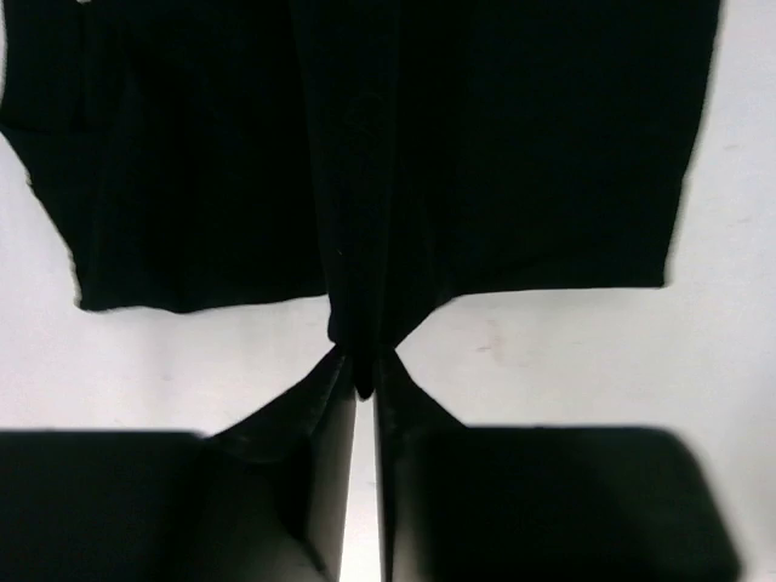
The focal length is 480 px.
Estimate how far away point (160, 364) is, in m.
0.244
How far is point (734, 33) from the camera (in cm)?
20.9
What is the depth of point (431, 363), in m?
0.258
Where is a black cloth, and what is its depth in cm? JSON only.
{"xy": [176, 114], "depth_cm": 18.3}
